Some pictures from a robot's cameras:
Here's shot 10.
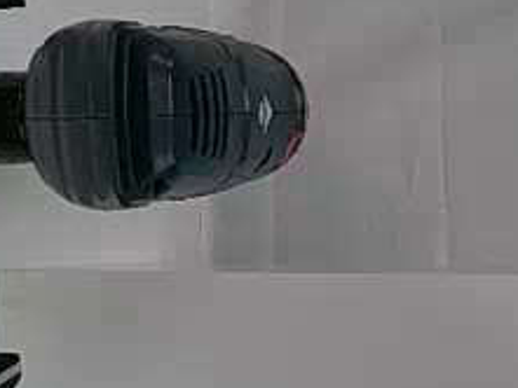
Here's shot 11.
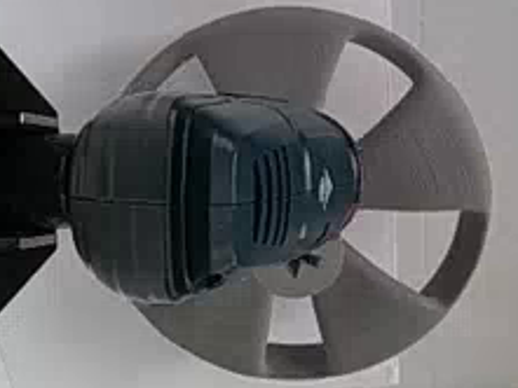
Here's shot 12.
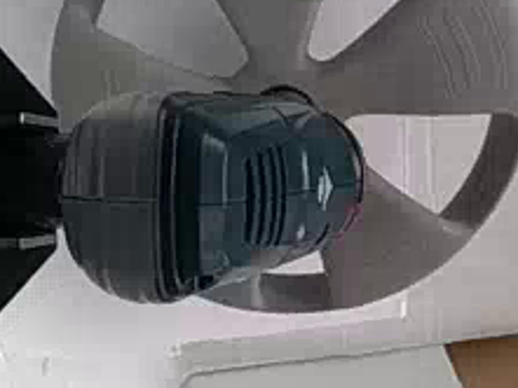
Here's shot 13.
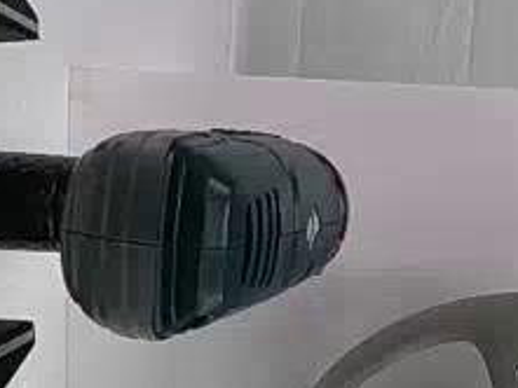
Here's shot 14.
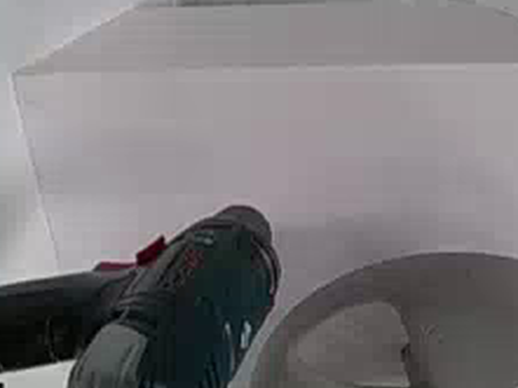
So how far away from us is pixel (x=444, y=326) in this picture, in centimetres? roughly 29.2 centimeters
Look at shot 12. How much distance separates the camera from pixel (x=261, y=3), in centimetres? roughly 27.0 centimeters
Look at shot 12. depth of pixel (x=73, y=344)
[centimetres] roughly 49.3 centimeters
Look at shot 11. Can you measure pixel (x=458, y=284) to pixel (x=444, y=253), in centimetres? roughly 80.1 centimeters
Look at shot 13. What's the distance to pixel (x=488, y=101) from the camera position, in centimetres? roughly 29.7 centimeters
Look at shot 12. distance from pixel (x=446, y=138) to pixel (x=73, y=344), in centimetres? roughly 82.0 centimeters
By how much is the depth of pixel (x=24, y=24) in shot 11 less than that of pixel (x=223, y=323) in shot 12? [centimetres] 8.8 centimeters
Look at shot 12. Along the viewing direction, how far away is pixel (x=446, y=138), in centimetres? roughly 103.0 centimeters
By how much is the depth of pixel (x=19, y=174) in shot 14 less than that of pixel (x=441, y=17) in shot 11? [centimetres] 62.3 centimeters
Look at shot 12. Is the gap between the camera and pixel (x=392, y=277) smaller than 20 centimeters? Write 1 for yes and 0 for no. 0
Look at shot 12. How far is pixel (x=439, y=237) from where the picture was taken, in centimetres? roughly 32.5 centimeters
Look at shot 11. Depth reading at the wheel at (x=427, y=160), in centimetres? roughly 33.2 centimeters
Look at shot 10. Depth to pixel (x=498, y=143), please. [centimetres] roughly 85.5 centimeters
